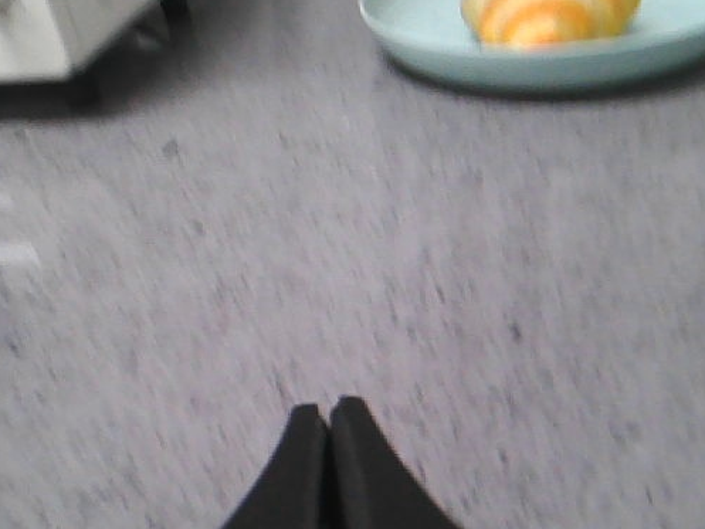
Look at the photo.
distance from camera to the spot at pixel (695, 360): 0.19 metres
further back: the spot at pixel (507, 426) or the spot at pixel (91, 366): The spot at pixel (91, 366)
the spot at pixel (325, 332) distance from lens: 0.21 metres
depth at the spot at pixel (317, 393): 0.19 metres
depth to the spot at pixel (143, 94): 0.39 metres
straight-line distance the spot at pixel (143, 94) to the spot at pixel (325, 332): 0.23 metres
